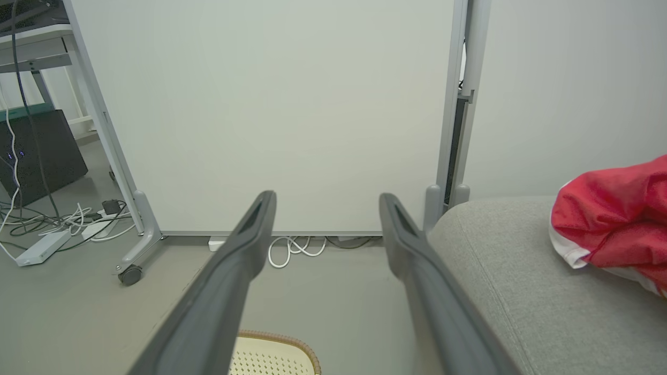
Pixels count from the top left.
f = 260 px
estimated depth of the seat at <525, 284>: 0.290 m
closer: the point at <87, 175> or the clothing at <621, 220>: the clothing at <621, 220>
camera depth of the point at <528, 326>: 0.253 m
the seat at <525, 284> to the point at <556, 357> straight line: 0.082 m
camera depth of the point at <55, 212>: 1.300 m
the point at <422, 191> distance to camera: 0.781 m
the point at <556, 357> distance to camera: 0.221 m
